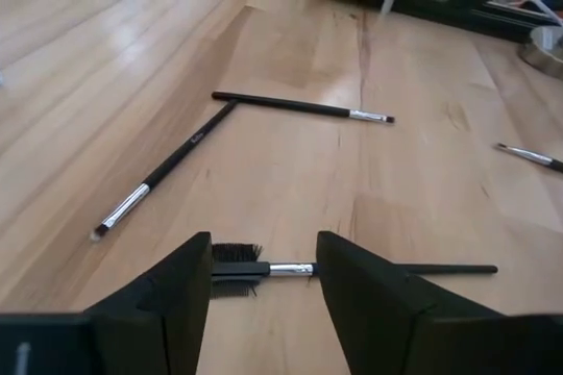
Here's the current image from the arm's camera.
The brush at pixel (153, 178) sits on which side of the fingers, left or right? Answer: Left
